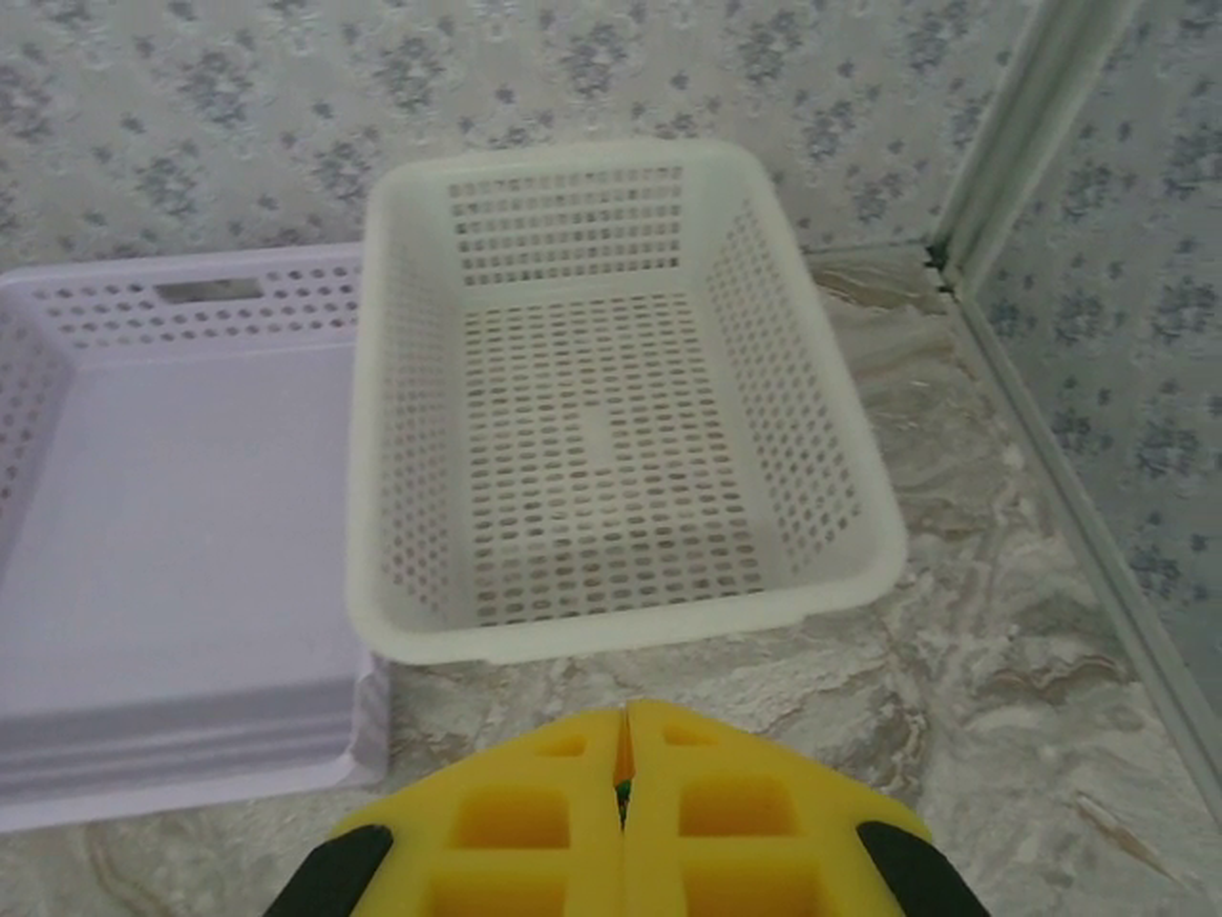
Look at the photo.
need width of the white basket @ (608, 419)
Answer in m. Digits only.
0.264
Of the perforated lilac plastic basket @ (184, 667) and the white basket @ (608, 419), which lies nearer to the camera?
perforated lilac plastic basket
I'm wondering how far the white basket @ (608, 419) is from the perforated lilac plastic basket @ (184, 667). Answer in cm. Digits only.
29.5
